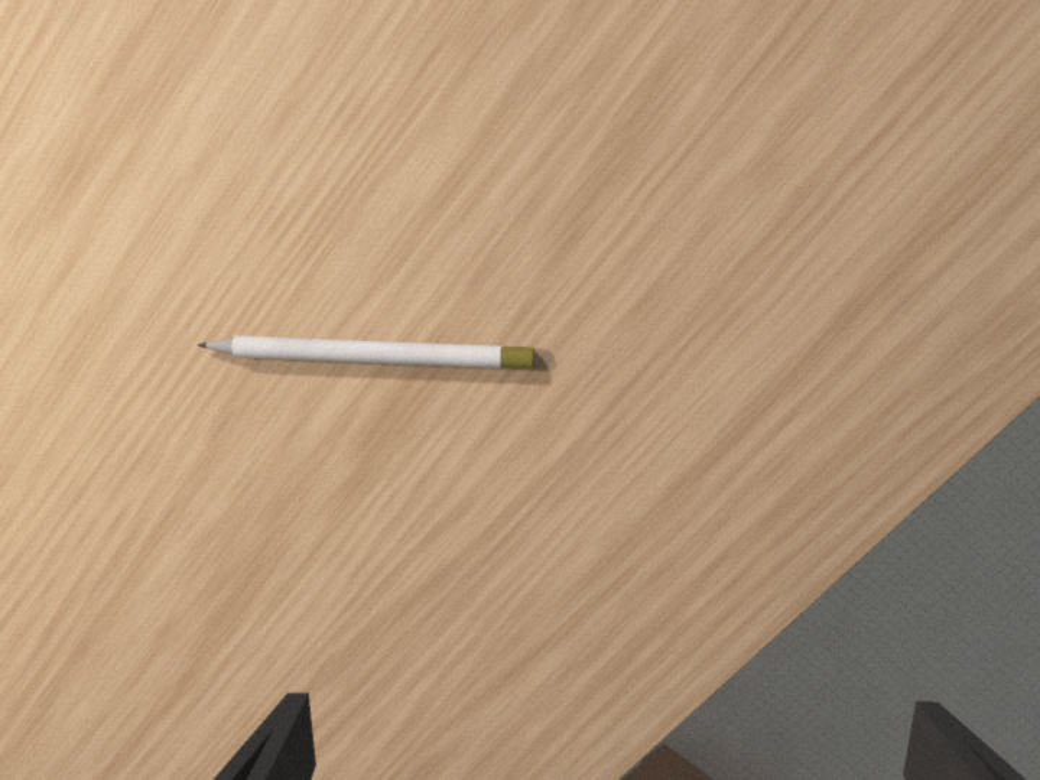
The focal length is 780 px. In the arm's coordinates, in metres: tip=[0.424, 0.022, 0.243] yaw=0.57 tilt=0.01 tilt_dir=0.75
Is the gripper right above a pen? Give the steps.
Pen: at (374, 351)
Going straight down, the gripper lands at: (561, 345)
Offset right in the picture: about -0.080 m
Offset up in the picture: about -0.001 m
Picture right, in the arm's axes = (cos(yaw), sin(yaw)) = (cos(0.57), sin(0.57)) = (0.842, 0.540)
Picture up, in the arm's axes = (-sin(yaw), cos(yaw)) = (-0.540, 0.842)
Move = offset right * picture right + offset up * picture up = -0.080 * (0.842, 0.540) + (-0.001) * (-0.540, 0.842) = (-0.067, -0.044) m
New position = tip + move = (0.424, 0.022) + (-0.067, -0.044) = (0.357, -0.022) m
Distance to move = sqrt((-0.067)^2 + (-0.044)^2) = 0.080 m
Lined up (within 0.02 m)? 0.080 >= 0.02, so no
